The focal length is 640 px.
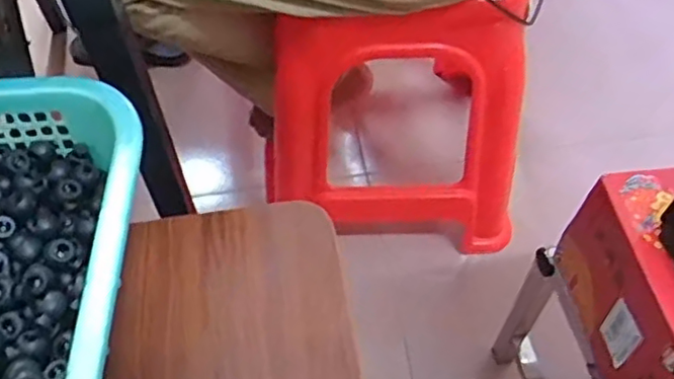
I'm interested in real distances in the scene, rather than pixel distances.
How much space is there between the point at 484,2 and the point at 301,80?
0.750 ft

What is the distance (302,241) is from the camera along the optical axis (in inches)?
17.69

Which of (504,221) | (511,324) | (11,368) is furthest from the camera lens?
(504,221)

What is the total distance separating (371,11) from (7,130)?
0.390 meters

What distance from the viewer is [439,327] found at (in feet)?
3.197

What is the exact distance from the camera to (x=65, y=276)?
1.247ft

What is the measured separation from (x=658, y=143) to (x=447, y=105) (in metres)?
0.397

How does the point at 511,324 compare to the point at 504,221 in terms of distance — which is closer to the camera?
the point at 511,324

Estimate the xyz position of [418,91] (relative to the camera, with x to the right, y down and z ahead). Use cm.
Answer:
(15.6, -18.7, 121.9)

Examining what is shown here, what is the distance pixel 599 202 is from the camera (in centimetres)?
57.2

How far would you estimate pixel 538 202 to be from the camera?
1.349m

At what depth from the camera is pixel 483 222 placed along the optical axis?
99.1 centimetres

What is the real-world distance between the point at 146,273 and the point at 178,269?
0.86 inches

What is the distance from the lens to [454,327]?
975mm

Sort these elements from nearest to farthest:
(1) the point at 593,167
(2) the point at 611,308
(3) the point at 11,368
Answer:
(3) the point at 11,368
(2) the point at 611,308
(1) the point at 593,167

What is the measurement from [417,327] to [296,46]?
475mm

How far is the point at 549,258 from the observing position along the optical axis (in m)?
0.704

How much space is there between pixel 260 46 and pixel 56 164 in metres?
0.388

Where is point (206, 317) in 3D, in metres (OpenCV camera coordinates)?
(-0.086, 0.085, 0.429)

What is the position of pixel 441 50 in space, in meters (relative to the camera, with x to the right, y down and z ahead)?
(0.123, -0.164, 0.749)

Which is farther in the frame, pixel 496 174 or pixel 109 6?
pixel 496 174

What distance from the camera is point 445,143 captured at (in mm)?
1230

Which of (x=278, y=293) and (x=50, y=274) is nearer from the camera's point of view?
(x=50, y=274)
